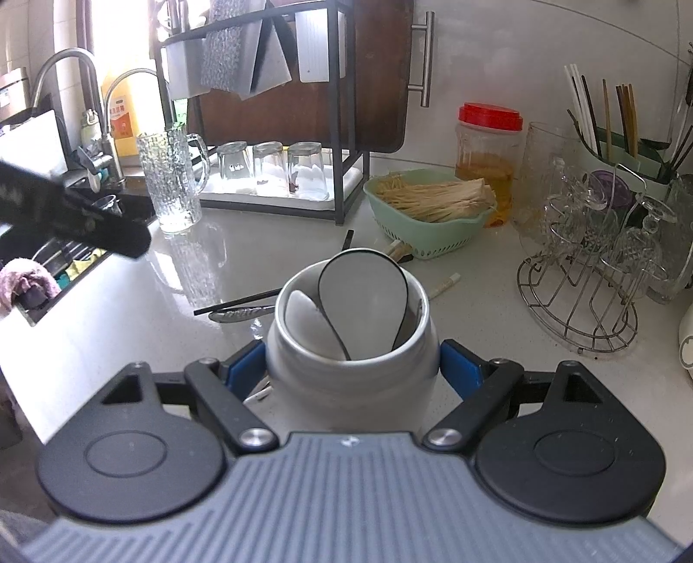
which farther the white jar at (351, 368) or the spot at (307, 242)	the spot at (307, 242)
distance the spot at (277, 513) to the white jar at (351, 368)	6.1 centimetres
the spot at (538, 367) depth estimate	24.3 centimetres
